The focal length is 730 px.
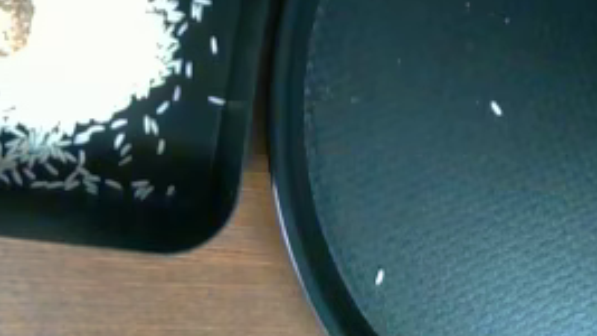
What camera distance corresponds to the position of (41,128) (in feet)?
0.956

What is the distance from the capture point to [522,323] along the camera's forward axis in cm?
32.9

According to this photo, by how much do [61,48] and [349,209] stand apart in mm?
133

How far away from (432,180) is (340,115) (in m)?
0.049

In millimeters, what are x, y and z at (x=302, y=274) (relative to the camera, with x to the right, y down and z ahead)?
(2, 43, 298)

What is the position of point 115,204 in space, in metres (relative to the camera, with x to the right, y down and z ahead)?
(-0.073, 0.014, 0.299)

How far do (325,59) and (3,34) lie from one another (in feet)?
0.397

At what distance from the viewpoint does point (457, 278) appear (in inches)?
12.68

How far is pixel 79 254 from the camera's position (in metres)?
0.305

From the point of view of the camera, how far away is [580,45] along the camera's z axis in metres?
0.307

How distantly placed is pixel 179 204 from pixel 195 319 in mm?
51

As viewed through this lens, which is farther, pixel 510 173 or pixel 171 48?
pixel 510 173

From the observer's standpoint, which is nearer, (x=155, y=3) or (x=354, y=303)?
(x=155, y=3)

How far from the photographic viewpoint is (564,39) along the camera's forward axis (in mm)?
306

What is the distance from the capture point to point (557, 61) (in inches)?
12.12

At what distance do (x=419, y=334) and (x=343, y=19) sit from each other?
0.143 m

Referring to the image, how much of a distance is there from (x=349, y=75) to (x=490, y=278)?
11.2 centimetres

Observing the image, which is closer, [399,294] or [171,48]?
[171,48]

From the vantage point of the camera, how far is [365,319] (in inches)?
12.64

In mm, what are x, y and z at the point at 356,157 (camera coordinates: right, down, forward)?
(25, -5, 307)

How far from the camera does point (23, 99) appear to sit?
289 mm
